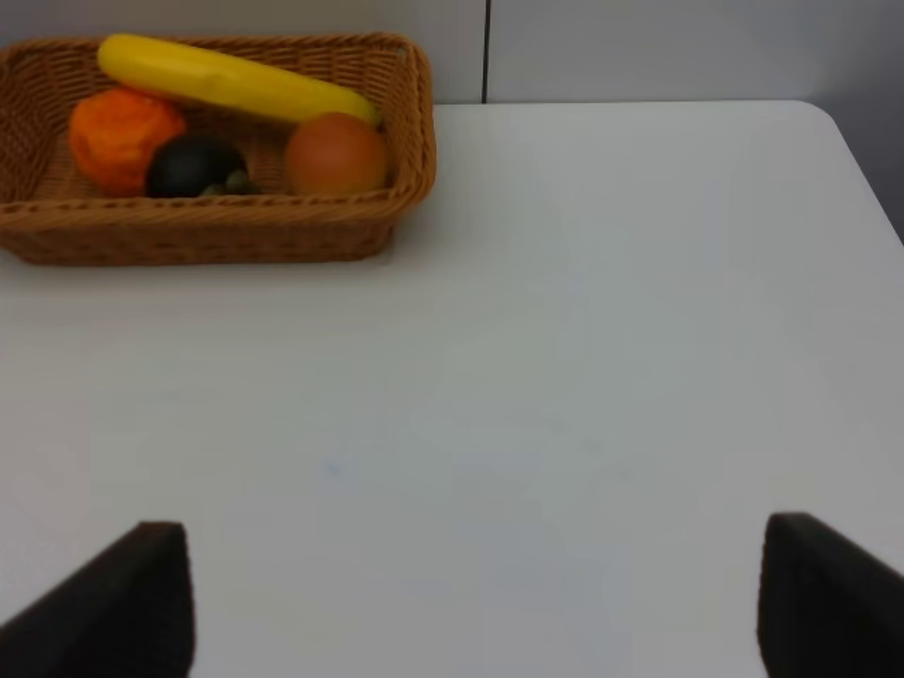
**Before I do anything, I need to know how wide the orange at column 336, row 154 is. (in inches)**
2.5 inches

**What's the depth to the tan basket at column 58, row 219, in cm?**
46.6 centimetres

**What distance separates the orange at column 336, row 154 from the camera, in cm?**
51.2 centimetres

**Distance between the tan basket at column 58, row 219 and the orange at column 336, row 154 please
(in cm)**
15.8 centimetres

